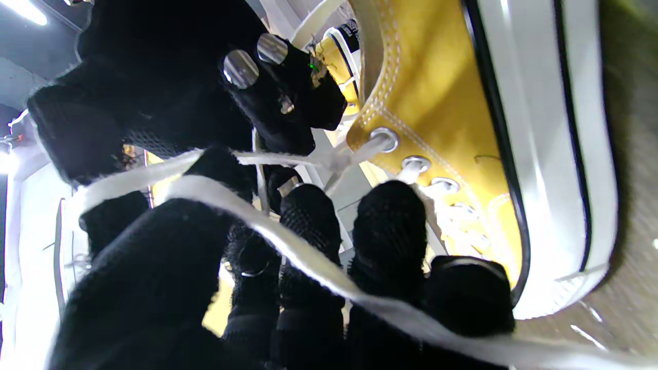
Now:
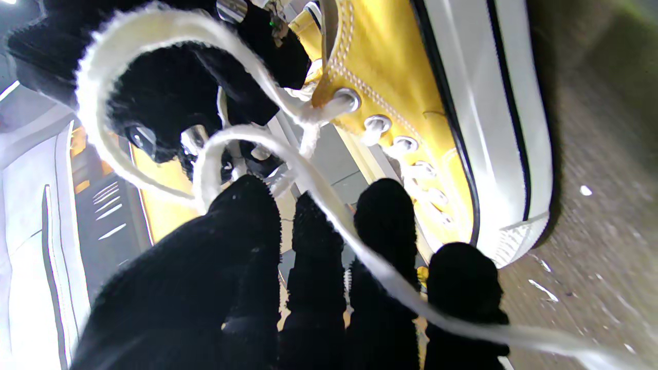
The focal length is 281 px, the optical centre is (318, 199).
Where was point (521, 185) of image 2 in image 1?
[581, 234]
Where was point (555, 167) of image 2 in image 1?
[621, 217]
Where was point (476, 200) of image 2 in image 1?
[527, 248]
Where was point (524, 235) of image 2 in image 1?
[579, 285]
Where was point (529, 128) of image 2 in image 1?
[595, 175]
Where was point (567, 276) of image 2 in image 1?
[624, 329]
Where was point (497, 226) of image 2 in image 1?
[550, 277]
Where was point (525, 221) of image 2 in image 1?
[582, 272]
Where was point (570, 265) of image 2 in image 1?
[628, 319]
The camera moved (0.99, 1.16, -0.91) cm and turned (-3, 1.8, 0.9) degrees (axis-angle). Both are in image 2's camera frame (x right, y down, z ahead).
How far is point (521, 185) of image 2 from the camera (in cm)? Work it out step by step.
Match in image 1: (581, 234)
Lens distortion: small
With the camera's turn undone = (581, 234) rotated by (3, -1.8, -0.9) degrees = (564, 214)
Shift in x = 564 − 521 = 43 px
Pixels from centre = 564 − 318 = 246 px
Depth = (focal length × move right − pixels from centre × move ahead) ÷ shift = (281 × 0.99 − 246 × (-0.91)) ÷ 43 = (278.19 − (-223.86)) ÷ 43 = 502.05 ÷ 43 = 11.7 cm
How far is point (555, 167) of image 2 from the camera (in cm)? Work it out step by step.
Match in image 1: (621, 217)
Lens distortion: small
With the camera's turn undone = (621, 217) rotated by (3, -1.8, -0.9) degrees = (602, 197)
Shift in x = 602 − 555 = 47 px
Pixels from centre = 602 − 318 = 284 px
Depth = (focal length × move right − pixels from centre × move ahead) ÷ shift = (281 × 0.99 − 284 × (-0.91)) ÷ 47 = (278.19 − (-258.44)) ÷ 47 = 536.63 ÷ 47 = 11.4 cm
